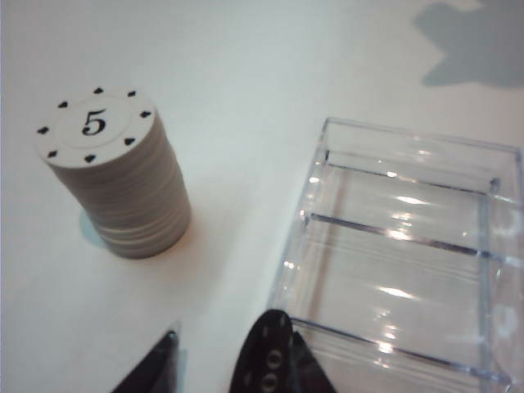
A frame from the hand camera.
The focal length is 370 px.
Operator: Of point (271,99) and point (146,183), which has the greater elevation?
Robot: point (146,183)
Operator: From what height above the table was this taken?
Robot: 5.3 inches
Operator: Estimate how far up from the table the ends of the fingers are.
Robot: 1.4 inches
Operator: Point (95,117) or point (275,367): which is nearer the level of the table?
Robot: point (275,367)
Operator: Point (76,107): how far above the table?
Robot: 2.1 inches
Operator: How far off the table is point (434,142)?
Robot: 0.0 inches
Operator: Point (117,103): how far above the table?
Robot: 2.1 inches
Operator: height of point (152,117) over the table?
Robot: 2.1 inches
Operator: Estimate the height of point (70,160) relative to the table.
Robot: 2.2 inches
